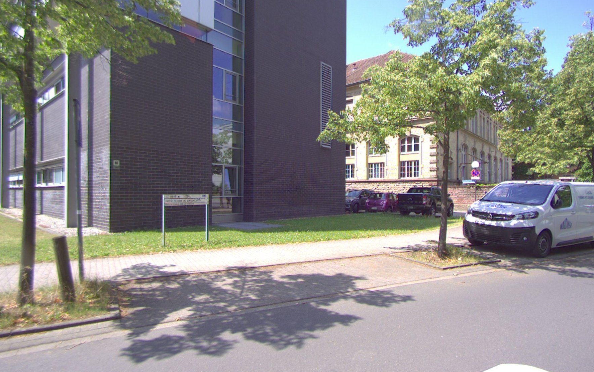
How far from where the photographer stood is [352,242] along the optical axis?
357 inches

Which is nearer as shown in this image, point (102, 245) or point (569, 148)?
point (102, 245)

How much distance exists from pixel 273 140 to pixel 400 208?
8.63 meters

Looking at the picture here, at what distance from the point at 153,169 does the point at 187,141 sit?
5.59 feet

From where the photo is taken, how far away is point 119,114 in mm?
10656

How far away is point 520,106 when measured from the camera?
26.2 feet

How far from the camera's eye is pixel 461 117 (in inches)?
301

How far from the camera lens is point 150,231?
1019 cm

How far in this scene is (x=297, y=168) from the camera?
17.4 meters

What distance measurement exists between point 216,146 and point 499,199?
12491 mm

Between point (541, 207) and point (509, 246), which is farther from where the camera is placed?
point (509, 246)

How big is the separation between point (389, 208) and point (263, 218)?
1001cm

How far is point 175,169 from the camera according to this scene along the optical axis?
39.7ft

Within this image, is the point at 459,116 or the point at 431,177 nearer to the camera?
the point at 459,116

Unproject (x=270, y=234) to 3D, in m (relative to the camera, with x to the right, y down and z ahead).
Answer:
(-0.80, 1.40, 9.97)

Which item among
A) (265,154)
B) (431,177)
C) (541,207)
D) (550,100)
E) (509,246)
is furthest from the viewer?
(431,177)

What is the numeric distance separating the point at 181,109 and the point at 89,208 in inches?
184

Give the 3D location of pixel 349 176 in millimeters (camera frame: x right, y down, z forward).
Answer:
(5750, -965, 36478)

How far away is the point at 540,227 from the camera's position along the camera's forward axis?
330 inches

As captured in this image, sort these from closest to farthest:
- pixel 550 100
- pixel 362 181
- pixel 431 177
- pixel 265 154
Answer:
pixel 550 100
pixel 265 154
pixel 431 177
pixel 362 181

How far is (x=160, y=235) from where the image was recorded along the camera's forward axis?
915cm

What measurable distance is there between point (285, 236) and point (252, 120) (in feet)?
23.1

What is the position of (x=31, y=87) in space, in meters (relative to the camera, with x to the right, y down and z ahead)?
(-3.32, -1.18, 4.07)
